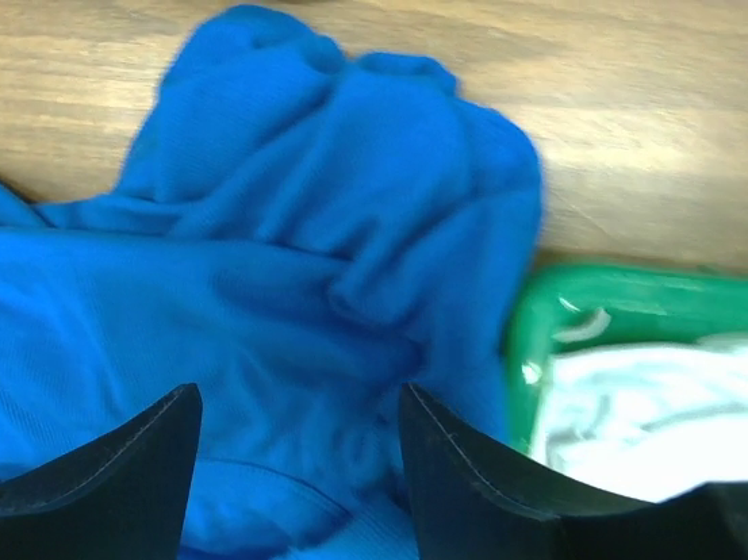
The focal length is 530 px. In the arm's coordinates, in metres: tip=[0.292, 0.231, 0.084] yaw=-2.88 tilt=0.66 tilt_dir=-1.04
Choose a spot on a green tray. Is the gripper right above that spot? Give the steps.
Green tray: pixel (649, 305)
Spot straight below the gripper: (315, 370)
Gap right in the picture ≈ 0.090 m
Gap up in the picture ≈ 0.028 m
Picture right, in the arm's axes = (cos(yaw), sin(yaw)) = (cos(-2.88), sin(-2.88)) = (-0.966, -0.259)
Picture up, in the arm's axes = (-sin(yaw), cos(yaw)) = (0.259, -0.966)
Move = gap right × picture right + gap up × picture up = 0.090 × (-0.966, -0.259) + 0.028 × (0.259, -0.966) = (-0.080, -0.050) m
Goal = tip + move = (0.292, 0.231) + (-0.080, -0.050) = (0.212, 0.181) m
Distance to move = √((-0.080)² + (-0.050)²) = 0.094 m
Lined up (within 0.02 m)? 0.094 ≥ 0.02, so no
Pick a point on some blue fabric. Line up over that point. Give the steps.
Blue fabric: pixel (307, 244)
Spot straight below the gripper: (315, 370)
Gap right in the picture ≈ -0.004 m
Gap up in the picture ≈ 0.040 m
Picture right, in the arm's axes = (cos(yaw), sin(yaw)) = (cos(-2.88), sin(-2.88)) = (-0.966, -0.259)
Picture up, in the arm's axes = (-sin(yaw), cos(yaw)) = (0.259, -0.966)
Move = gap right × picture right + gap up × picture up = -0.004 × (-0.966, -0.259) + 0.040 × (0.259, -0.966) = (0.014, -0.038) m
Goal = tip + move = (0.292, 0.231) + (0.014, -0.038) = (0.306, 0.193) m
Distance to move = √(0.014² + (-0.038)²) = 0.040 m
Lined up before moving (within 0.02 m)? 0.040 ≥ 0.02, so no
